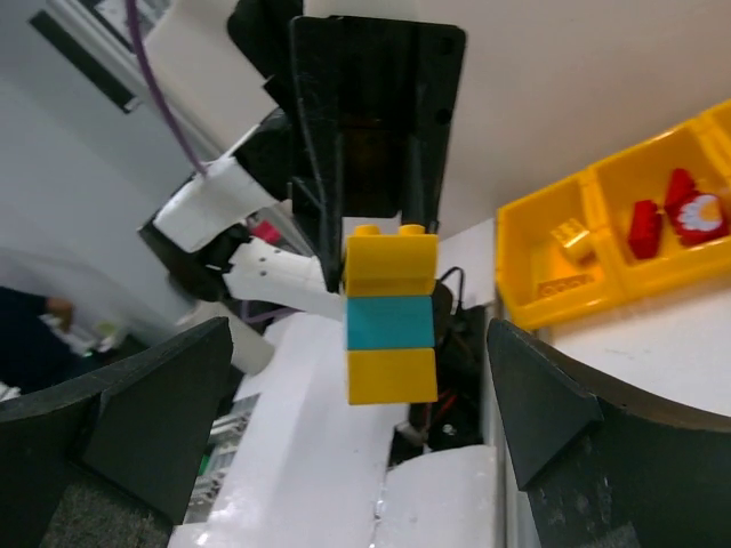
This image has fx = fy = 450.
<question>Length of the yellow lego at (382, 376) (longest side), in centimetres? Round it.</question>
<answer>Approximately 3 centimetres</answer>
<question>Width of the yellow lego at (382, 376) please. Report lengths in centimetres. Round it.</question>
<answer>Approximately 2 centimetres</answer>
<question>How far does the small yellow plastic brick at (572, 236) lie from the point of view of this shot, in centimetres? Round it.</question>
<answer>Approximately 53 centimetres</answer>
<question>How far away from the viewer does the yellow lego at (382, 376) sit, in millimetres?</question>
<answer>Approximately 159 millimetres</answer>
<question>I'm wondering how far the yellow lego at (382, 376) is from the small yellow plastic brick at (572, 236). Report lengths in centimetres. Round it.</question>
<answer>Approximately 45 centimetres</answer>
